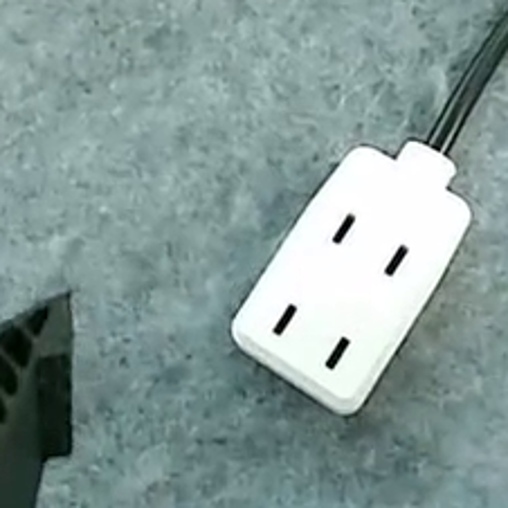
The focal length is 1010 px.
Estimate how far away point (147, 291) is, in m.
0.230
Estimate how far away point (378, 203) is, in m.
0.203
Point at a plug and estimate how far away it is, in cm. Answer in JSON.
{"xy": [356, 270], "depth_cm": 20.1}
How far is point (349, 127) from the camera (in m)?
0.226
